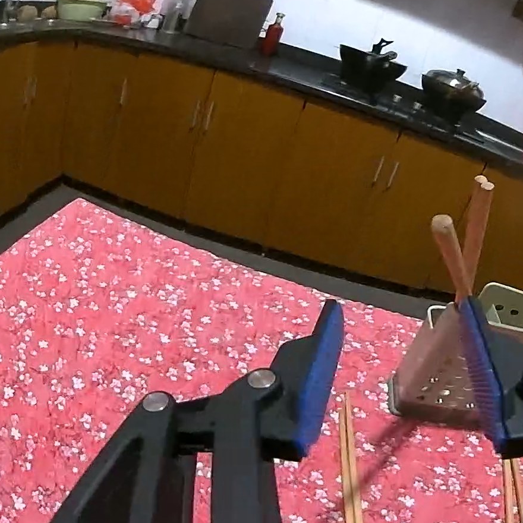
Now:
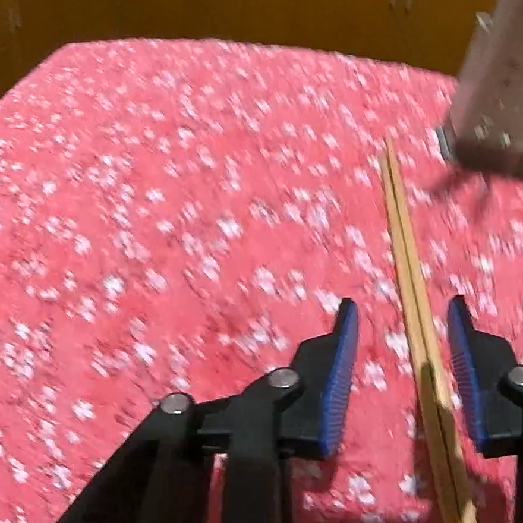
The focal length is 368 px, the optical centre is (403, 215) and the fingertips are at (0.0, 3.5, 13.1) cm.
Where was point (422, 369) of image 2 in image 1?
out of view
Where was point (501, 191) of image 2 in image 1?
[431, 439]
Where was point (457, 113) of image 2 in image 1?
[404, 379]
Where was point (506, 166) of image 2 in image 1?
[440, 415]
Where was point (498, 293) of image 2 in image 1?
[415, 521]
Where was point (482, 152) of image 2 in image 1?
[421, 407]
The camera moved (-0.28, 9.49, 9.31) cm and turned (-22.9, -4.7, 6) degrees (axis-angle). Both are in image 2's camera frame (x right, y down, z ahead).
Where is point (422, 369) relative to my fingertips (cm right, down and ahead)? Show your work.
Match in image 1: out of view, so can't triangulate
Depth by eye ≈ 15.8 cm
Right of the camera ≈ 0.9 cm
Down from the camera ≈ 7.1 cm
From the fingertips = (right, down, depth) - fingertips = (0.9, 7.1, 15.8) - (0.0, 3.5, 13.1) = (0.9, 3.6, 2.7) cm
Between the fingers? no
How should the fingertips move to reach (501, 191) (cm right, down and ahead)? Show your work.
Match in image 1: (431, 439)
Lens distortion: too large to triangulate
Depth by eye ≈ 27.3 cm
Right of the camera = (x - centre x) · depth / focal length = (501 - 403) · 27.3 / 368 = 7.3 cm
Down from the camera = (y - centre y) · depth / focal length = (191 - 215) · 27.3 / 368 = -1.8 cm
From the fingertips = (right, down, depth) - fingertips = (7.3, -1.8, 27.3) - (0.0, 3.5, 13.1) = (7.3, -5.3, 14.2) cm
Between the fingers? no
